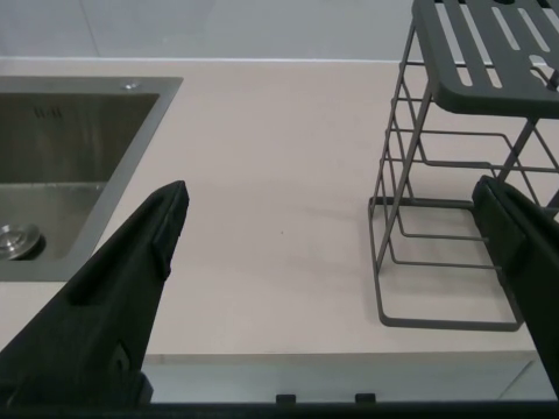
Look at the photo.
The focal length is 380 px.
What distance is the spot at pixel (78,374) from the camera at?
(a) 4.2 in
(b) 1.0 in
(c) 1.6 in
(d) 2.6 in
(d) 2.6 in
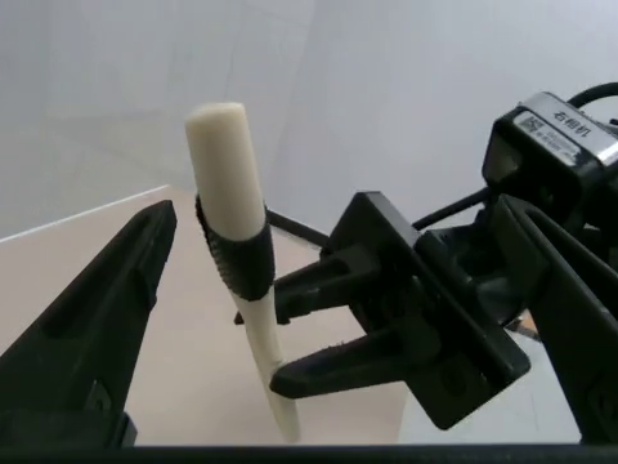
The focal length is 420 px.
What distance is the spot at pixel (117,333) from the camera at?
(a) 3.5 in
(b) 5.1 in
(a) 3.5 in
